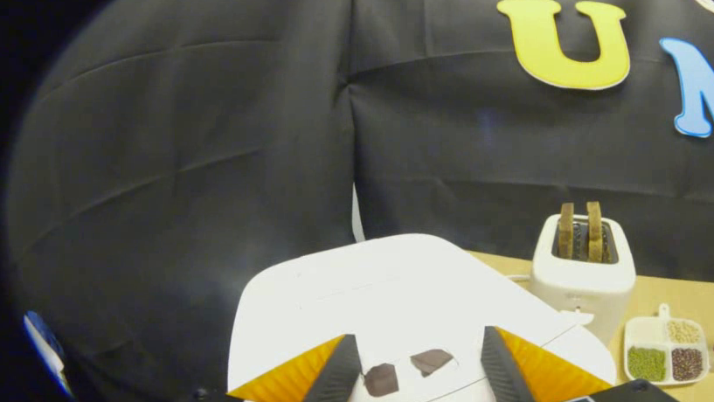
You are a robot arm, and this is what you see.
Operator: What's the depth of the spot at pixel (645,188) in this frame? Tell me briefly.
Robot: Roughly 370 mm.
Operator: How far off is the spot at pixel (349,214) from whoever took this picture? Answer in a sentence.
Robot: It's 1006 mm away.
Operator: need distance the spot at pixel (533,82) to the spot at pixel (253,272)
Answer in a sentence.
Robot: That's roughly 952 mm.
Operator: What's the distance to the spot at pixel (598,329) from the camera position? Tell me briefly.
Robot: Maybe 207 mm.
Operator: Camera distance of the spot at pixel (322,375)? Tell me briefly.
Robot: 102 mm, roughly.
